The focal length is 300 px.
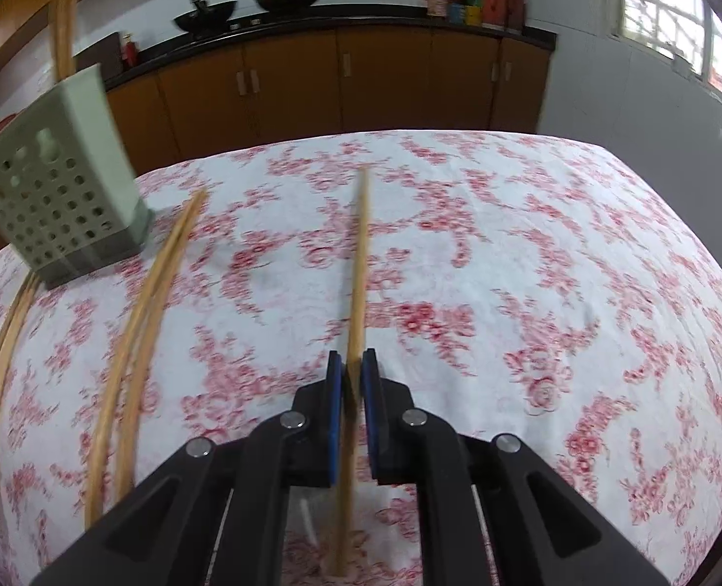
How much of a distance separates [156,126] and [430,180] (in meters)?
1.334

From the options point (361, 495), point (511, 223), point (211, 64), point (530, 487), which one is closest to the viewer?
point (530, 487)

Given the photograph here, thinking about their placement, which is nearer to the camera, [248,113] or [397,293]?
[397,293]

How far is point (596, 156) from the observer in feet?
1.057

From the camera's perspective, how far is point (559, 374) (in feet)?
0.407

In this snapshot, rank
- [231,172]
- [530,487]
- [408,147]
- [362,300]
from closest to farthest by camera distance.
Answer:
1. [530,487]
2. [362,300]
3. [231,172]
4. [408,147]

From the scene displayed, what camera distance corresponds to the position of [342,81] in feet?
3.460

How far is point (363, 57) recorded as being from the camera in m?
0.985

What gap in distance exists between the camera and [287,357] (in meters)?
0.135

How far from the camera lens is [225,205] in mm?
214

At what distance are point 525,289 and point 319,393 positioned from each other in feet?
0.433

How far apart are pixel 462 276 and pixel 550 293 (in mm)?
58

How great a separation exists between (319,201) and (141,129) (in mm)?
1333

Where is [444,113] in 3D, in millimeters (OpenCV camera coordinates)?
(417, -876, 1260)

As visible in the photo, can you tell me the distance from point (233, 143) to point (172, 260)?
1244 millimetres

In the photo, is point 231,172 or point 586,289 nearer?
point 586,289

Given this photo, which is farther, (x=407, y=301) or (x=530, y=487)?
(x=407, y=301)

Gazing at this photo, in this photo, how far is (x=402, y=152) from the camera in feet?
0.873

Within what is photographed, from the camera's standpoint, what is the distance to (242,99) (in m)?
1.003

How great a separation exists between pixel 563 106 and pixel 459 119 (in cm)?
63.6

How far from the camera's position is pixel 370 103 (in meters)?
1.163

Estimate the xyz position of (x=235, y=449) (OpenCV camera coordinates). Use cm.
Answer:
(-3.4, 4.3, 7.1)

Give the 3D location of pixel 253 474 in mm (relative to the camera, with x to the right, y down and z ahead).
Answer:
(-24, 42, 57)
